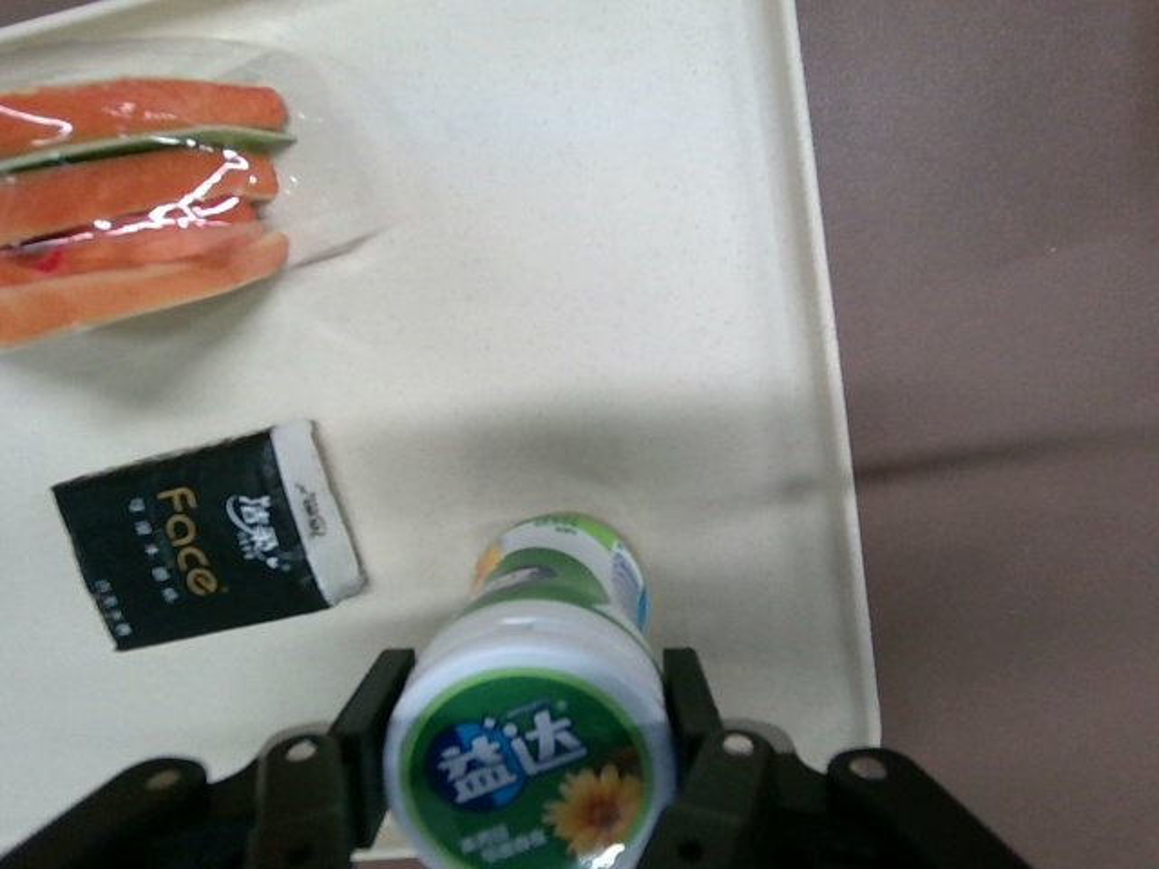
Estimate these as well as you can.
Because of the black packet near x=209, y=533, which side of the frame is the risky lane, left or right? Left.
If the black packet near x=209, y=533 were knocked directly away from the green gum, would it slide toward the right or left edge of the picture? Left.
